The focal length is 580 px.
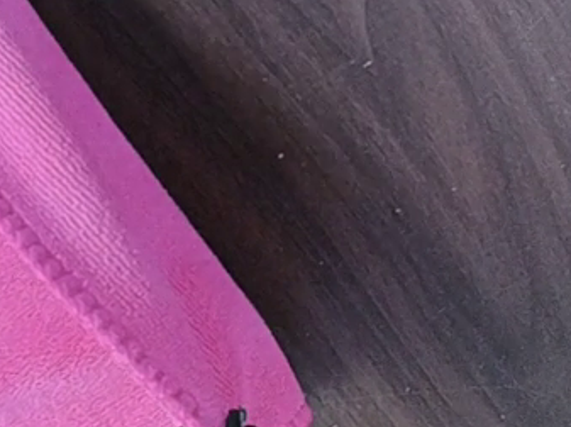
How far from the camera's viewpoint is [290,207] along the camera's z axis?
164mm

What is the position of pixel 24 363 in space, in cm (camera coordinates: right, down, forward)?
(-7.5, 4.6, 15.3)

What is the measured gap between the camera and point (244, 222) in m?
0.162

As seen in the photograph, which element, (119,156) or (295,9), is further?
(295,9)

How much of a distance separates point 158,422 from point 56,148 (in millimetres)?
87

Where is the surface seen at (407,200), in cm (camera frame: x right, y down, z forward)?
(3.6, -0.3, 16.9)

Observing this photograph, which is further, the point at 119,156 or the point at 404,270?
the point at 404,270

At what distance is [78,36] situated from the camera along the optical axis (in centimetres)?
14.9

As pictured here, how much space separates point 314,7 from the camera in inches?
6.22

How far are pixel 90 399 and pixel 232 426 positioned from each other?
8.1 centimetres

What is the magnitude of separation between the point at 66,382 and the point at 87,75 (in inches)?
3.51

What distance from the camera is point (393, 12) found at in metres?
0.162

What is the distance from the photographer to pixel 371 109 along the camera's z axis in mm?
164

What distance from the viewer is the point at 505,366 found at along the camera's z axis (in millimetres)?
181

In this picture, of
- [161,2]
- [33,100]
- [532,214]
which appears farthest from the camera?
[532,214]

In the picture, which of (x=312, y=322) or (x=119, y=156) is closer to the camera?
(x=119, y=156)

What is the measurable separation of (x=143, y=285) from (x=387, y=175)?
8.3cm

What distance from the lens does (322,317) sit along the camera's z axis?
0.554 ft

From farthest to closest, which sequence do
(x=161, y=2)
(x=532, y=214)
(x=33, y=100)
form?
(x=532, y=214), (x=161, y=2), (x=33, y=100)

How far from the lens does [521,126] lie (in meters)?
0.172

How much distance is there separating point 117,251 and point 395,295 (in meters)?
0.090

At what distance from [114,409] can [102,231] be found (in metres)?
0.070

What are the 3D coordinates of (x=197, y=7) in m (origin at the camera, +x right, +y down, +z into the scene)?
(-0.024, -0.058, 0.153)
